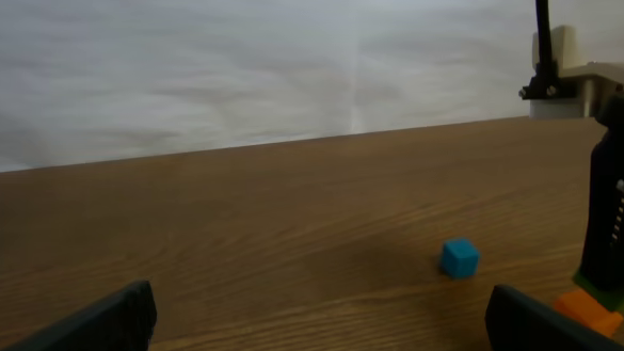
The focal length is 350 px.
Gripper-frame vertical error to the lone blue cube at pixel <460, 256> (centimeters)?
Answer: The gripper should go 14.9 cm down.
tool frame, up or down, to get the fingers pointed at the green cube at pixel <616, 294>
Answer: To aim directly at the green cube at pixel <616, 294>, the end effector must shift, in its own frame, down.
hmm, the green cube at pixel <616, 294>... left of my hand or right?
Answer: Right!
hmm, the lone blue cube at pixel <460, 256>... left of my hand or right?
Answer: Right!
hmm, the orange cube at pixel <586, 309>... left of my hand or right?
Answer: Right!
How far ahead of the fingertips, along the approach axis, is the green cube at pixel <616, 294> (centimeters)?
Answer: 9.1 cm along the approach axis.
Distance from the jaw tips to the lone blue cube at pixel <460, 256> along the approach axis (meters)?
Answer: Looks like 0.209 m.
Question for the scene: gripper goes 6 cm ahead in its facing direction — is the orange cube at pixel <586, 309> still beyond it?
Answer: Yes.
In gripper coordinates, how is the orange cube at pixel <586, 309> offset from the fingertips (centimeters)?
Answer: You'd move 18.3 cm right, 11.7 cm down and 11.6 cm forward.
